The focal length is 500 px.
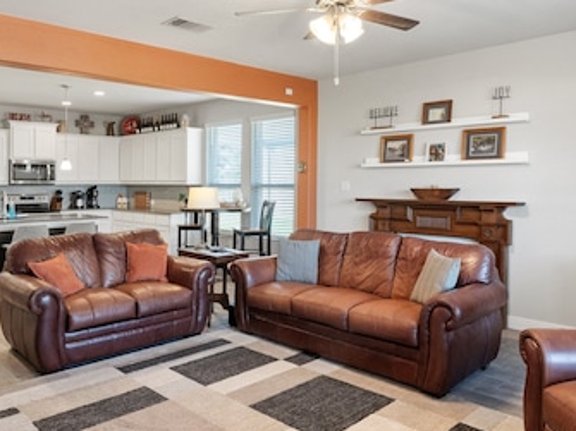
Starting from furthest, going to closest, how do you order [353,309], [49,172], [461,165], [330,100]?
[49,172]
[330,100]
[461,165]
[353,309]

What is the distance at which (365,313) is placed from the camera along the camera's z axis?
143 inches

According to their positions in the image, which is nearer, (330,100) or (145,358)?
(145,358)

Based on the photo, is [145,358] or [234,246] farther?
[234,246]

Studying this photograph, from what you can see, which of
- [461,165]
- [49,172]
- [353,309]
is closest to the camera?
[353,309]

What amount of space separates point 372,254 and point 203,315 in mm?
1564

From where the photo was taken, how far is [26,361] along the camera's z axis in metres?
3.86

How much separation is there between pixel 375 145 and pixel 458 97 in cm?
109

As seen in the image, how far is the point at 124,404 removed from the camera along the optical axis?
313cm

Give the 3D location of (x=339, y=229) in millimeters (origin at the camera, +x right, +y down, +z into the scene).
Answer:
(632, 157, 6374)

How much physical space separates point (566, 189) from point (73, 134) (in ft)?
24.6

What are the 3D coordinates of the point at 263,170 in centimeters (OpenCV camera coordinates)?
(-37, -68, 743)

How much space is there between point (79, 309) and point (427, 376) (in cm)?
246

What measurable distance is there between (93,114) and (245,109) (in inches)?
136

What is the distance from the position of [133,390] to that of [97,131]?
7.07 meters

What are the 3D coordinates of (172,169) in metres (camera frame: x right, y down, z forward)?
(-1.90, -0.77, 8.12)

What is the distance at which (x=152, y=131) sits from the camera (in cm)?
860

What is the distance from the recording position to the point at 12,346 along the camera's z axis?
4010 millimetres

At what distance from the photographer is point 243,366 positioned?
3794 mm

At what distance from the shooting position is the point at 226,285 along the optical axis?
589 centimetres

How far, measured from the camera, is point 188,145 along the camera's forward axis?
311 inches

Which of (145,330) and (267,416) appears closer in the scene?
(267,416)

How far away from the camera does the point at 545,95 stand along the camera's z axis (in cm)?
468
